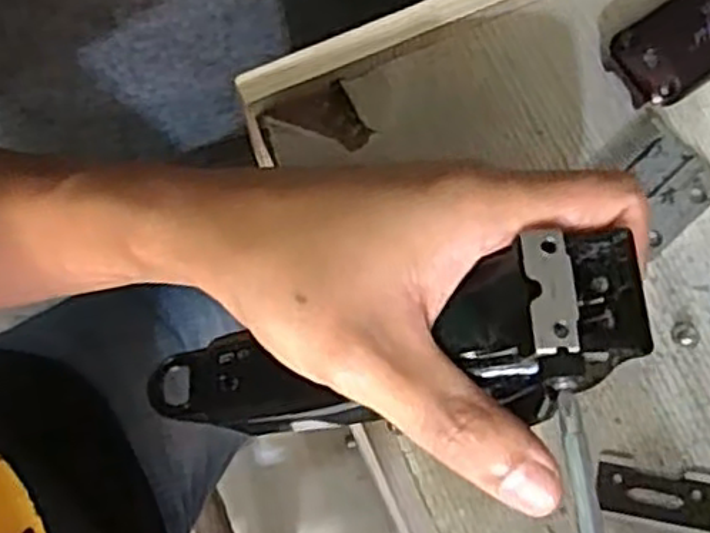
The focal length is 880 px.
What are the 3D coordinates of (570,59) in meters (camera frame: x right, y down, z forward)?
(0.085, -0.082, 0.344)

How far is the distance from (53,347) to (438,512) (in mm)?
425

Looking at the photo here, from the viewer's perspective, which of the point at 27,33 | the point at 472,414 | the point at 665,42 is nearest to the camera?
the point at 472,414

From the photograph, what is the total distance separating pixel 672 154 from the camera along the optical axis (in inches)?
12.85

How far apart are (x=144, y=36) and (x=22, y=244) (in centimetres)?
38.4

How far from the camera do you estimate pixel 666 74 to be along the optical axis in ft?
1.064

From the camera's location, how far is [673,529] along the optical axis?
297mm

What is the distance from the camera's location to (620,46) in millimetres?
331

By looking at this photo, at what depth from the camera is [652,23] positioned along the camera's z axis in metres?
0.329

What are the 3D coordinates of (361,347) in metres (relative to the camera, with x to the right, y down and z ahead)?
(0.002, 0.022, 0.245)

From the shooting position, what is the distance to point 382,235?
0.249 m

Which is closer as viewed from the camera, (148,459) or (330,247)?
(330,247)

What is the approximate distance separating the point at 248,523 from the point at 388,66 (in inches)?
35.01

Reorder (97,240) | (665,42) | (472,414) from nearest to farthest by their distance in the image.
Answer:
(472,414) → (97,240) → (665,42)

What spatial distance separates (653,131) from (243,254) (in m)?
0.169

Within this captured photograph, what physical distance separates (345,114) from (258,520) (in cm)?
87.5

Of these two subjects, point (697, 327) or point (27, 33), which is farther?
point (27, 33)

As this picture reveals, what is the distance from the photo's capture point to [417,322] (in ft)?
0.821

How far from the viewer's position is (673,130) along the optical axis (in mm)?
329

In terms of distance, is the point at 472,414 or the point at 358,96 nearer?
the point at 472,414

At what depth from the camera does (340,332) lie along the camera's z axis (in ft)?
0.807

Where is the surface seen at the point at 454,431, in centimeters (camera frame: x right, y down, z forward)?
(2.7, 4.4, 23.9)

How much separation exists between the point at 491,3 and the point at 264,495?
90.4cm
